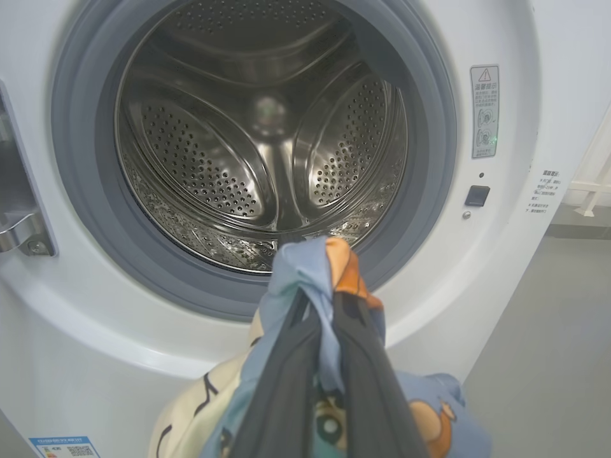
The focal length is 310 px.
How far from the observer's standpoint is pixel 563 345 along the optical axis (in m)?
0.725

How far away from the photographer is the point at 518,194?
297mm

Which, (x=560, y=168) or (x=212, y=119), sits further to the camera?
(x=212, y=119)

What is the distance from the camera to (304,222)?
27.85 inches

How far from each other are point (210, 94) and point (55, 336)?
43.3cm

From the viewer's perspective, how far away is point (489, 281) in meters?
0.351

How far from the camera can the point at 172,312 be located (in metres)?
0.333

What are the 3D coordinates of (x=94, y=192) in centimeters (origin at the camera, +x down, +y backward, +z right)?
(-2.9, -26.1, -16.7)

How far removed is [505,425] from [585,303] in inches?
23.46

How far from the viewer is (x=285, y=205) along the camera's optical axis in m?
0.687

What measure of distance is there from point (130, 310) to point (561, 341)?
942 mm

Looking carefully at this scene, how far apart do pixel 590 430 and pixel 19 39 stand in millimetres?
954

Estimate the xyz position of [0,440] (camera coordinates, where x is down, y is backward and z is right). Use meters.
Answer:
(0.245, -0.370, -0.352)

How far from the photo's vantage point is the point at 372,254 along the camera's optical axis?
1.190ft

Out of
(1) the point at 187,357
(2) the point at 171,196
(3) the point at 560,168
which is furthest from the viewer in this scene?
(2) the point at 171,196

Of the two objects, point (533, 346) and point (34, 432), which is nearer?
point (34, 432)

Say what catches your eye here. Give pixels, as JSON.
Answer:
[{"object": "clothes", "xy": [311, 267]}]

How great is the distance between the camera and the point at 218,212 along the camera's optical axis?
695mm
